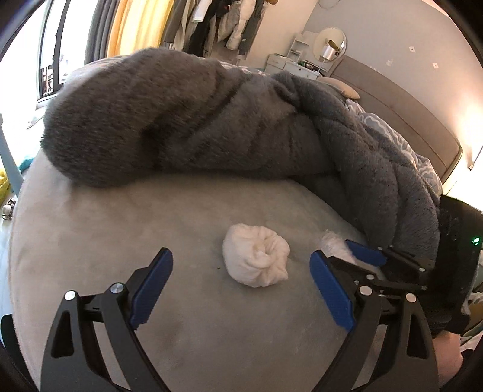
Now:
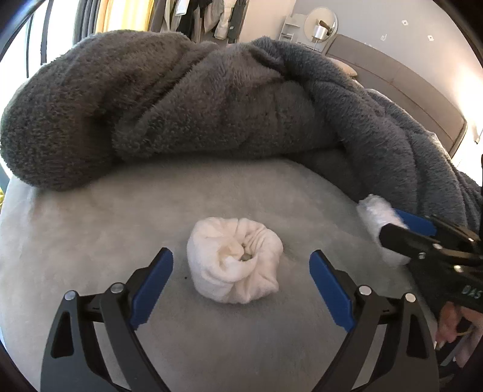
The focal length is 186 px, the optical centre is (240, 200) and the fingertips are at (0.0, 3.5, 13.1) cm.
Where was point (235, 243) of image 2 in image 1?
[261, 243]
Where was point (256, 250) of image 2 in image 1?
[271, 250]
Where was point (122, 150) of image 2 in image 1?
[168, 162]
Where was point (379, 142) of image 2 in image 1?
[368, 174]
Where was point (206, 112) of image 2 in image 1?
[242, 143]
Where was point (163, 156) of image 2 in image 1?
[194, 168]
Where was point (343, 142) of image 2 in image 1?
[339, 172]
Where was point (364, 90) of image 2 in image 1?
[362, 126]
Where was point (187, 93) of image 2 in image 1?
[230, 125]
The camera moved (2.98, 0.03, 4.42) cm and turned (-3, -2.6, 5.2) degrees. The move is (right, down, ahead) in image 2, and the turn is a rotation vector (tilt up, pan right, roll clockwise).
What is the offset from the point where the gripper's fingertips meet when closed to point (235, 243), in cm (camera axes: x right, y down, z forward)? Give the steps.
Same point in image 1: (261, 243)
Lens distortion: small
Without the rotation = (261, 243) rotated by (3, 2.6, -5.2) degrees = (273, 231)
Shift in x = 273 - 235 = 38 px
Pixels from centre = 273 - 240 = 33 px
Depth = (focal length × move right - pixels from centre × move ahead) / shift = (186 × 2.98 - 33 × 4.42) / 38 = (554.28 - 145.86) / 38 = 408.42 / 38 = 10.7 cm
Right of the camera = (x - centre x) × depth / focal length = (235 - 240) × 10.7 / 186 = -0.3 cm
Down from the camera = (y - centre y) × depth / focal length = (243 - 200) × 10.7 / 186 = 2.5 cm
From the fingertips = (right, down, depth) - fingertips = (-0.3, 2.5, 10.7) - (0.0, 3.5, 13.1) = (-0.3, -1.0, -2.4) cm
If I closed now, would that point be between the fingertips? maybe
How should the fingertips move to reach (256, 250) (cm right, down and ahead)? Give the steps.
Same point in image 1: (271, 250)
Lens distortion: too large to triangulate
Depth ≈ 11.9 cm
Right of the camera = (x - centre x) × depth / focal length = (256 - 240) × 11.9 / 186 = 1.0 cm
Down from the camera = (y - centre y) × depth / focal length = (250 - 200) × 11.9 / 186 = 3.2 cm
From the fingertips = (right, down, depth) - fingertips = (1.0, 3.2, 11.9) - (0.0, 3.5, 13.1) = (1.0, -0.3, -1.2) cm
If I closed now, would that point be between the fingertips? yes
